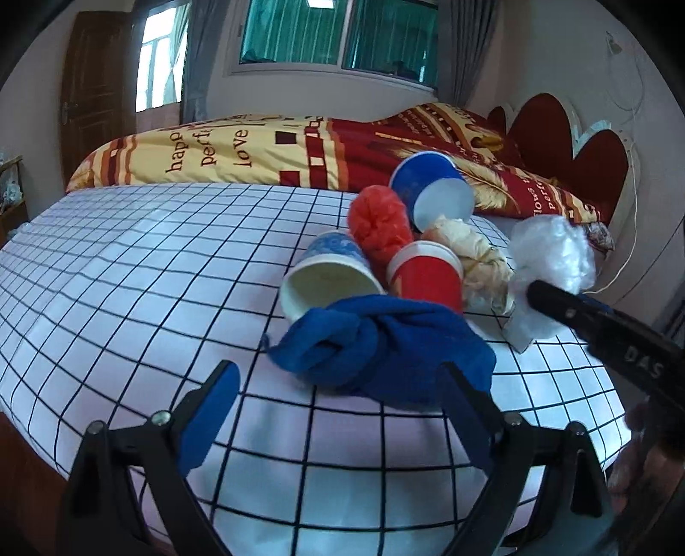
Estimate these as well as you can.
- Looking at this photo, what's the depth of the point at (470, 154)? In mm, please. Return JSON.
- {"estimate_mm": 853}
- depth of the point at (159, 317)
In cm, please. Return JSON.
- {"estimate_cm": 19.4}
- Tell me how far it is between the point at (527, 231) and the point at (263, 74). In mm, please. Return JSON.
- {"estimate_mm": 2144}
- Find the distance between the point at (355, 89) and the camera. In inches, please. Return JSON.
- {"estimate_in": 58.9}
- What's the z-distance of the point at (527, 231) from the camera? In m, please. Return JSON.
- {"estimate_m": 0.141}
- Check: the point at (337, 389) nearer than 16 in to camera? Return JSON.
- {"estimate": true}
